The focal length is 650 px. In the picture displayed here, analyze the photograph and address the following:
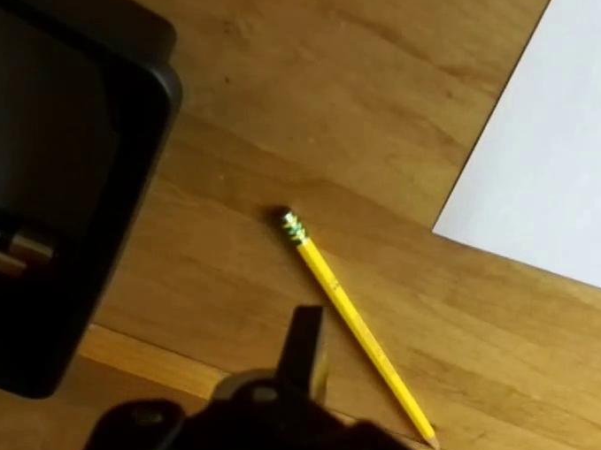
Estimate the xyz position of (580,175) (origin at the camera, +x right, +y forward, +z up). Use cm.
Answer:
(10.0, 22.4, 1.8)

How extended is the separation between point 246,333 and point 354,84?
139 mm

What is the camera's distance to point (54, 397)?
31.7 cm

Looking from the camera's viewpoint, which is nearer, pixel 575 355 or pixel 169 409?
pixel 169 409

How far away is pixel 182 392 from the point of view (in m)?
0.316

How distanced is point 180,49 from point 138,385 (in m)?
0.165

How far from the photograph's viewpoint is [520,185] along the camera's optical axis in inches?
9.08

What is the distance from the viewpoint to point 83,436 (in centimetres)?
32.0

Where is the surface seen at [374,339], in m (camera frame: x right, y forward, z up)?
(0.034, 0.294, -0.053)

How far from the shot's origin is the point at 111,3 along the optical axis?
19.9 cm

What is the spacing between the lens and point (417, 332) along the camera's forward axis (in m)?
0.288

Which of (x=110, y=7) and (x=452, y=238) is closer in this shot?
(x=110, y=7)

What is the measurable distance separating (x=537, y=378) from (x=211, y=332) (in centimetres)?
15.5

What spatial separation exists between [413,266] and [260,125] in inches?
3.35

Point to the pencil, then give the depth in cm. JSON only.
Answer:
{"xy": [365, 332], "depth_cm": 28.9}

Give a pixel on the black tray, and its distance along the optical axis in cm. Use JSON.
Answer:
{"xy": [152, 102], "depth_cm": 17.9}

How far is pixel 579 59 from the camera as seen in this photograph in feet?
0.651

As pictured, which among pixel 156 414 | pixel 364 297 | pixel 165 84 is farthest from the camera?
pixel 364 297

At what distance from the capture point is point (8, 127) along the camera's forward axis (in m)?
0.249
